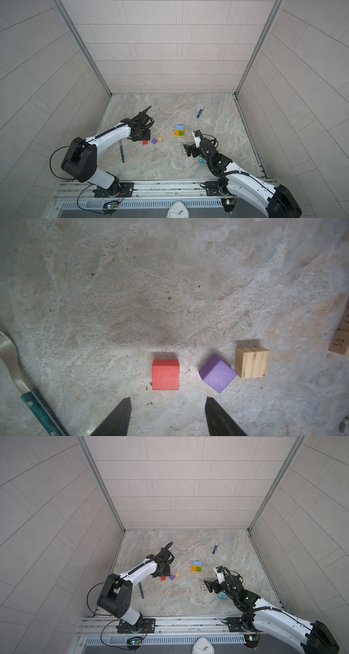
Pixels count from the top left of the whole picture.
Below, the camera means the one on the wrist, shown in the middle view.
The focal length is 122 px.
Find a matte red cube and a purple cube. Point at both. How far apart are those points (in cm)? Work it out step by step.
Matte red cube: pixel (165, 377), depth ≈ 13.6 cm
Purple cube: pixel (218, 376), depth ≈ 13.7 cm
Gap in the image plane ≈ 5.9 cm
Depth gap = 13.7 − 13.6 = 0.1 cm
Distance = √(gap in the image plane² + depth gap²) = √(5.9² + 0.1²) = 5.9 cm
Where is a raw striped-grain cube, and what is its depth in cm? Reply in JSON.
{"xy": [252, 362], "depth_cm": 13.5}
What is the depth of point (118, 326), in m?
0.137
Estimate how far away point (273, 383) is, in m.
0.158
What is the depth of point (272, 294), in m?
0.134
